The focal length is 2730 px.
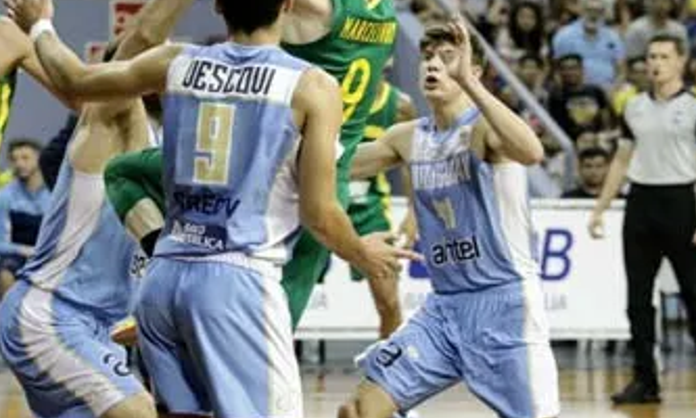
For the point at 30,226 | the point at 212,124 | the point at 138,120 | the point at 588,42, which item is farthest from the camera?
the point at 588,42

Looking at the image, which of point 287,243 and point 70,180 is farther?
point 70,180

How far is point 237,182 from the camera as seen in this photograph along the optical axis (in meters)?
6.92

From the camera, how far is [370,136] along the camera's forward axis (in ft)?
43.9

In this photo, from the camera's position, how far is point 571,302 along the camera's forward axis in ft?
66.1

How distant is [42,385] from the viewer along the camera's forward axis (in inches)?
329

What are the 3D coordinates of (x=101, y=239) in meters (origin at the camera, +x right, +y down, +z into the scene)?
(-0.76, 0.09, 8.44)

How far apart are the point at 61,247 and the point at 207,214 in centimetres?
155

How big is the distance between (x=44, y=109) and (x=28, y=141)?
2961 millimetres

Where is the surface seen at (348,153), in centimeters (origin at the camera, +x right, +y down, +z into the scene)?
(0, -18, 907)

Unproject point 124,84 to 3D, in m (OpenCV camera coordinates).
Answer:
(-0.59, -0.33, 7.16)

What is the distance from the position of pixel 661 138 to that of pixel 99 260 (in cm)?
899

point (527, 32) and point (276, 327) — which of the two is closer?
point (276, 327)

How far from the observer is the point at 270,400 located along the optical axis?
6905 mm

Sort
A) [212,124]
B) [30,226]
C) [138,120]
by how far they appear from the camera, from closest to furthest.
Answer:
[212,124] → [138,120] → [30,226]

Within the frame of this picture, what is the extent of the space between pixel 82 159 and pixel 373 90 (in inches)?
47.6

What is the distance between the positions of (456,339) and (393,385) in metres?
0.27

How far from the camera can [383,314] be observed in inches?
552

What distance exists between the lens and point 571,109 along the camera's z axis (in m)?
22.7

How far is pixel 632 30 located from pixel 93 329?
15.7m

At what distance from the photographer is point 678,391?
60.1ft

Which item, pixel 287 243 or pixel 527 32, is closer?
pixel 287 243

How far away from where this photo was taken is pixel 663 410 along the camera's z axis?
1673cm
